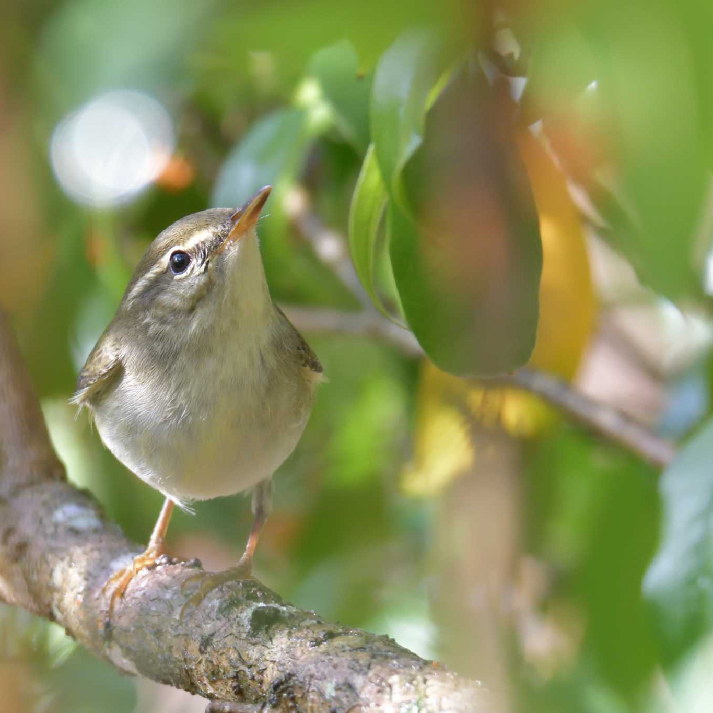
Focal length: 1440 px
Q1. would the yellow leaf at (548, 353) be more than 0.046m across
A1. no

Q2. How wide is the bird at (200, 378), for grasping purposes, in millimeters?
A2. Around 49mm across.

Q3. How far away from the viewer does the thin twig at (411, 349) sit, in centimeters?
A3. About 34.6cm from the camera.

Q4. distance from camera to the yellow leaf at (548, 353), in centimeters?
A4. 29.3cm from the camera.

